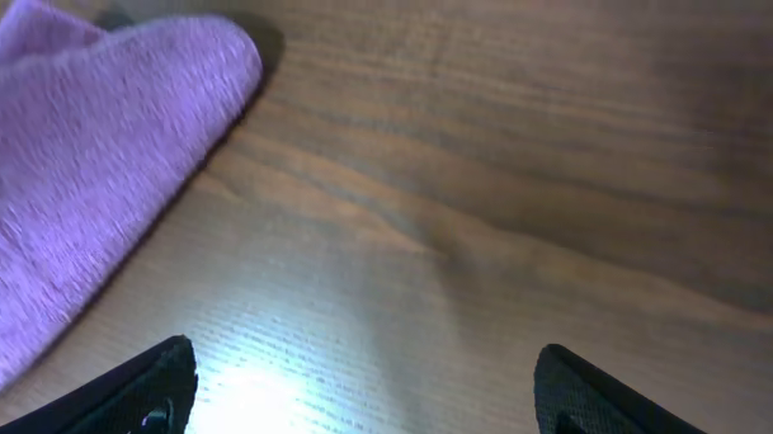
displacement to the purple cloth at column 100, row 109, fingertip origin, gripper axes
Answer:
The fingertips need to go 12.3 cm to the left, 4.1 cm up and 12.2 cm forward.
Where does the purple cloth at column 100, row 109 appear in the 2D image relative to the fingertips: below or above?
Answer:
The purple cloth at column 100, row 109 appears above the fingertips in the 2D image.
